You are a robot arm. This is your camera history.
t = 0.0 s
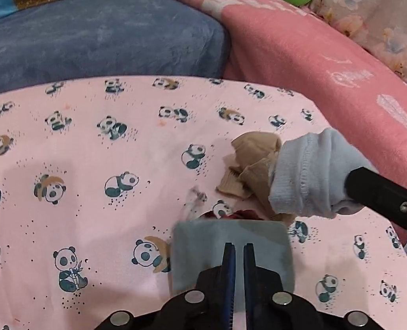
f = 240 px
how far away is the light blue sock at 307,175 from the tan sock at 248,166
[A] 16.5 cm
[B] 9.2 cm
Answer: B
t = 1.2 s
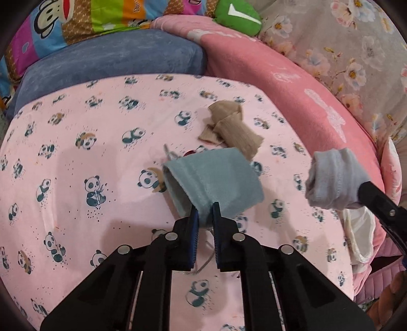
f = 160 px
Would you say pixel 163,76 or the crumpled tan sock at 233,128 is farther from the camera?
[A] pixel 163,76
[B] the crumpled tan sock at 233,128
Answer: A
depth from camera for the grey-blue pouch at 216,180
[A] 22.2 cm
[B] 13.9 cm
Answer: B
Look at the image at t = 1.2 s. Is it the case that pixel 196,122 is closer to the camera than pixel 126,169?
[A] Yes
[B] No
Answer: B
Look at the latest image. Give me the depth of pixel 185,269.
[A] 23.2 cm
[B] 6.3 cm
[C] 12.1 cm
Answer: B
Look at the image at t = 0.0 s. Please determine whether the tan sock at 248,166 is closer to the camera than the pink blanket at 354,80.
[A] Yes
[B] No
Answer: A
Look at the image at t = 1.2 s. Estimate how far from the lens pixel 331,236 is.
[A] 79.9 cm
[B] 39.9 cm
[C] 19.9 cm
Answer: C
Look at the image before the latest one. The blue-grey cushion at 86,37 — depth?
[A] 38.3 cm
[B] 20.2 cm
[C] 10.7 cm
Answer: A
